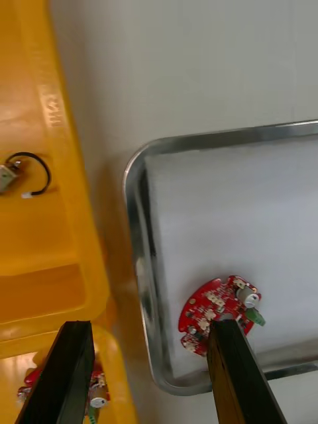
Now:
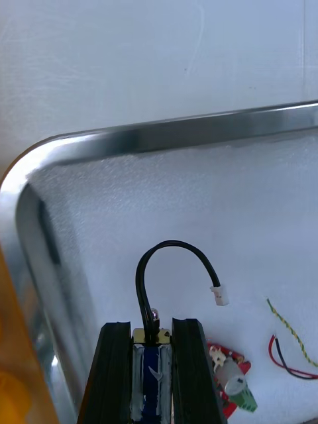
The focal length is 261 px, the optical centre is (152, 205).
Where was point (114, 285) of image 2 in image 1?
[175, 233]
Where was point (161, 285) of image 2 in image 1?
[204, 234]
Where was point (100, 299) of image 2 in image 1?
[165, 242]
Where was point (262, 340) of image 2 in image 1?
[269, 278]
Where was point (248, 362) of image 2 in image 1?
[260, 294]
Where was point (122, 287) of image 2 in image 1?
[179, 235]
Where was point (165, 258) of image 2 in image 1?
[206, 216]
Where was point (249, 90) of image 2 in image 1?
[259, 113]
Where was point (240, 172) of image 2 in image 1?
[254, 162]
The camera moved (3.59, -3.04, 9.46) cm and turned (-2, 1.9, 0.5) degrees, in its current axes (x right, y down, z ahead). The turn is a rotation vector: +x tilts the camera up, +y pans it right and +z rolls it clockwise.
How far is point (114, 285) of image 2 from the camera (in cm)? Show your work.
In image 1: (175, 233)
Lens distortion: small
Without the rotation = (175, 233) rotated by (2, -1.9, -0.5) degrees = (166, 224)
Parallax in y = 224 − 285 = -61 px
Pixels from centre = 224 − 205 = 19 px
Depth = (focal length × move down − pixels from centre × move ahead) / parallax = (261 × (-3.04) − 19 × 9.46) / (-61) = (-793.44 − 179.74) / (-61) = -973.18 / (-61) = 16.0 cm
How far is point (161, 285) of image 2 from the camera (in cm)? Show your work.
In image 1: (204, 234)
Lens distortion: small
Without the rotation = (204, 234) rotated by (2, -1.9, -0.5) degrees = (195, 224)
Parallax in y = 224 − 285 = -61 px
Pixels from centre = 224 − 205 = 19 px
Depth = (focal length × move down − pixels from centre × move ahead) / parallax = (261 × (-3.04) − 19 × 9.46) / (-61) = (-793.44 − 179.74) / (-61) = -973.18 / (-61) = 16.0 cm
